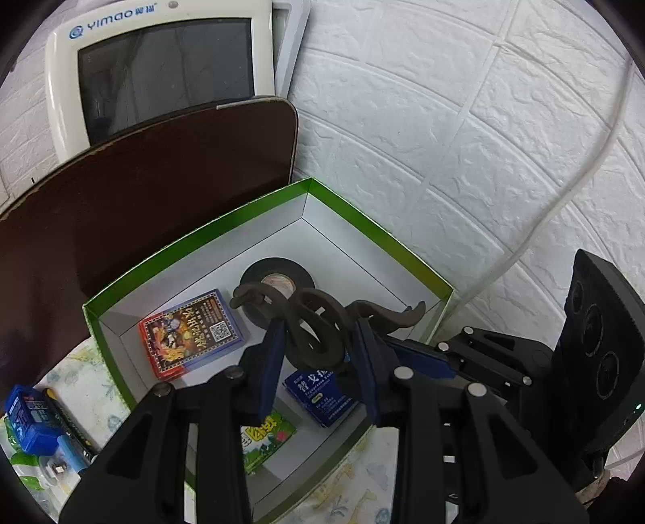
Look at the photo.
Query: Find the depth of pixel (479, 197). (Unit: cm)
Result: 17.2 centimeters.
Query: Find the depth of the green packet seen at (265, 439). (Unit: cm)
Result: 15.2 centimeters.
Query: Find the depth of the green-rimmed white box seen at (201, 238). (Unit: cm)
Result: 20.6 centimeters.
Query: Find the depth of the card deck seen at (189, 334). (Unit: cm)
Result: 18.8 centimeters.
